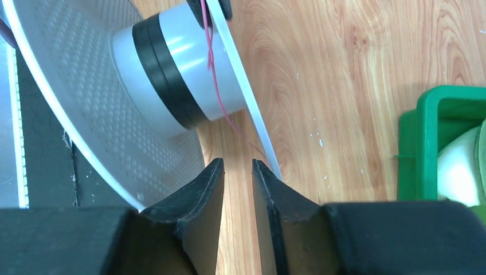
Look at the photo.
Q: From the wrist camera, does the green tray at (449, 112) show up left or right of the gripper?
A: right
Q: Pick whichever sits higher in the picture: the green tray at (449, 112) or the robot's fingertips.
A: the green tray at (449, 112)
